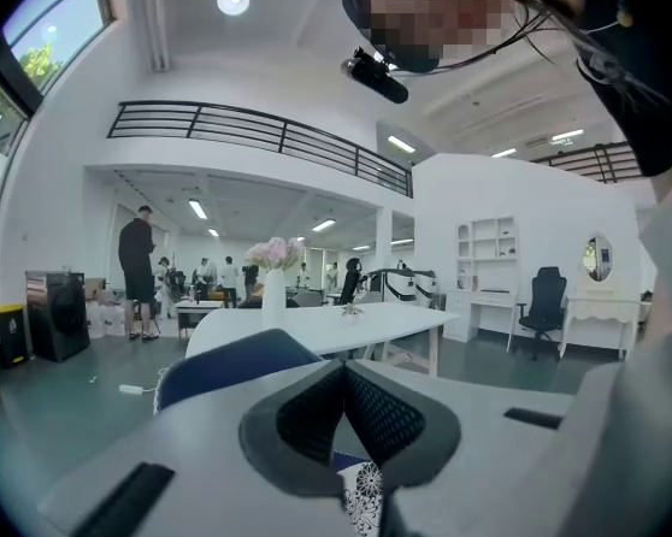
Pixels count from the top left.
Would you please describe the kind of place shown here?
A bright indoor hall with a mezzanine
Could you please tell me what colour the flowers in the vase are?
Pale pink
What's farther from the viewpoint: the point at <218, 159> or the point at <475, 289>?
point at <475, 289>
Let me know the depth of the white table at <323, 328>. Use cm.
63
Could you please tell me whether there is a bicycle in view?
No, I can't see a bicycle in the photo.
